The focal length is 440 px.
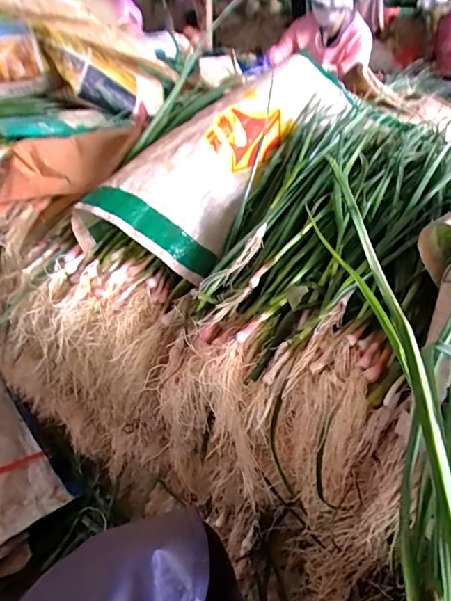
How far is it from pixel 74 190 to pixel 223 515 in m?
0.544

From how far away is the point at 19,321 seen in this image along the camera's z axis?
64.2 cm

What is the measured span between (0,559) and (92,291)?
19.69 inches

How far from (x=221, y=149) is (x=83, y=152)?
0.288m

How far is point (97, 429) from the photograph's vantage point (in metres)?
0.828

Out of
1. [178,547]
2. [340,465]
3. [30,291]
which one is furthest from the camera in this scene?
[30,291]

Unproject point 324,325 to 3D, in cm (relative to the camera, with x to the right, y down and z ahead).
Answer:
(9.2, 2.4, 41.4)

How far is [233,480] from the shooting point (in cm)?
62.0

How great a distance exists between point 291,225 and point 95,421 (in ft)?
1.736

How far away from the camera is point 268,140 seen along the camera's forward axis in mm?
642

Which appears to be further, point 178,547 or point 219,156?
point 219,156

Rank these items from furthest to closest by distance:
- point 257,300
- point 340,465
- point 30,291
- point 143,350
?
point 30,291 > point 143,350 > point 257,300 > point 340,465

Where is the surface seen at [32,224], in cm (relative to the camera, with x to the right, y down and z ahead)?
(-30.3, -12.0, 69.8)

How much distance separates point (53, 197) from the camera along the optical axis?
27.73 inches

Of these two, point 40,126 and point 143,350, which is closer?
point 143,350

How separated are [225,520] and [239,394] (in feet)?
1.021

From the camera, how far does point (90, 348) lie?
23.46 inches

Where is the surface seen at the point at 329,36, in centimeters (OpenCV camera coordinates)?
(42.6, -108.1, 181.8)

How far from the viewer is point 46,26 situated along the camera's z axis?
0.834 m

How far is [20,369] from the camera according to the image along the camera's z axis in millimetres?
917

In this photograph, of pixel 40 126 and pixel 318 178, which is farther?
pixel 40 126

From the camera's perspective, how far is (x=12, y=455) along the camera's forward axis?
0.876 m

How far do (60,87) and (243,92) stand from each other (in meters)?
0.480
